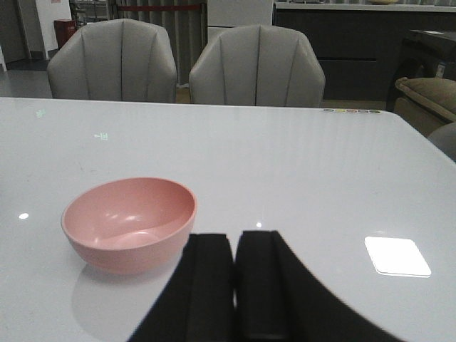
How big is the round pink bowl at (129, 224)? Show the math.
Real size ≈ 12.3 cm
Edges: (63, 229), (193, 222)
Apparent size = √((193 − 63)² + (229 − 222)²) = 130 px
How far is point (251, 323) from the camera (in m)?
0.078
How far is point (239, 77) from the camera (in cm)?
123.6
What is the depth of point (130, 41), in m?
1.265
